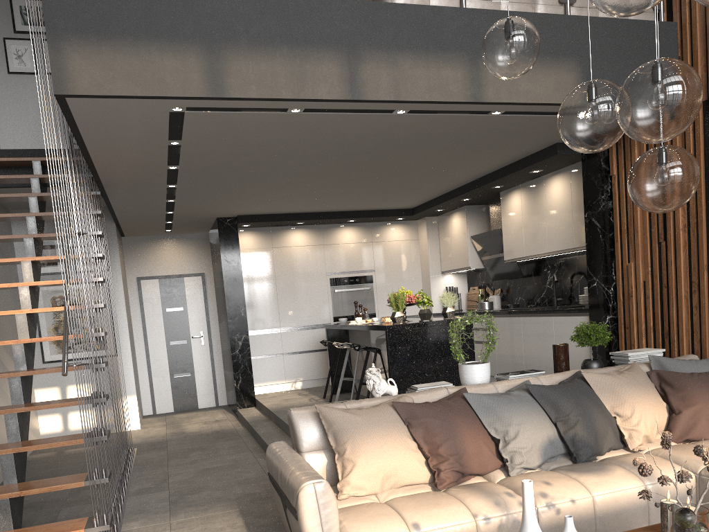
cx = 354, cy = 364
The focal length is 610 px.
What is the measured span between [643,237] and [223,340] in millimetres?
5747

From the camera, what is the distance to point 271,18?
143 inches

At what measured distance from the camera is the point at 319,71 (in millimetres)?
3728

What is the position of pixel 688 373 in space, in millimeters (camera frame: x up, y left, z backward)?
(-57, -2112, -3831)

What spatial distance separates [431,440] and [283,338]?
554 cm

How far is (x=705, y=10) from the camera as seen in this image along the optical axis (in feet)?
14.1

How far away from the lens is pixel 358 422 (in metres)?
3.24

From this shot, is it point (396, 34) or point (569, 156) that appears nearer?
point (396, 34)

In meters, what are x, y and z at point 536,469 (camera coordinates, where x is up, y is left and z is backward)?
(-0.58, -1.01, -3.36)

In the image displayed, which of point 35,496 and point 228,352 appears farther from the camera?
point 228,352

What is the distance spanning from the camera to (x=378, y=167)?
579 centimetres

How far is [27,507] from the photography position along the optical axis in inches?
189

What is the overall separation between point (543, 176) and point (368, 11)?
320 centimetres

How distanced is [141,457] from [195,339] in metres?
3.26

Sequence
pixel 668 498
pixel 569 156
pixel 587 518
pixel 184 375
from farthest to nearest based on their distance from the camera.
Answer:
pixel 184 375 > pixel 569 156 > pixel 587 518 > pixel 668 498

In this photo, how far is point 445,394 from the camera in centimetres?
366

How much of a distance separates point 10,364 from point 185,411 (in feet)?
9.59

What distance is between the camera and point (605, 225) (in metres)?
5.37

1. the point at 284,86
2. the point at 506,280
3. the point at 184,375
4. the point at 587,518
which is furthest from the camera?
the point at 184,375

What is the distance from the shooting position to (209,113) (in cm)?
384

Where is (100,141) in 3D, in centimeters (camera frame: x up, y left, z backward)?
(155, 177, -421)

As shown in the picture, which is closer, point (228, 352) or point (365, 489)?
point (365, 489)

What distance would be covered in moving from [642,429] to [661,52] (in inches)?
114
